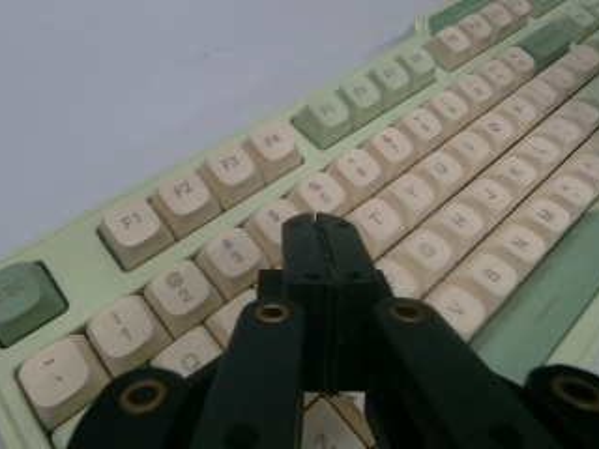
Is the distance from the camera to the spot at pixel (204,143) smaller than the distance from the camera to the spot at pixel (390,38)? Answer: yes
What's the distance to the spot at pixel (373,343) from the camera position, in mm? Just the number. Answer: 71
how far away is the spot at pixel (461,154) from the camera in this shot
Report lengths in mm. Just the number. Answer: 165
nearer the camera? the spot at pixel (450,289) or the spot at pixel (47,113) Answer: spot at pixel (450,289)
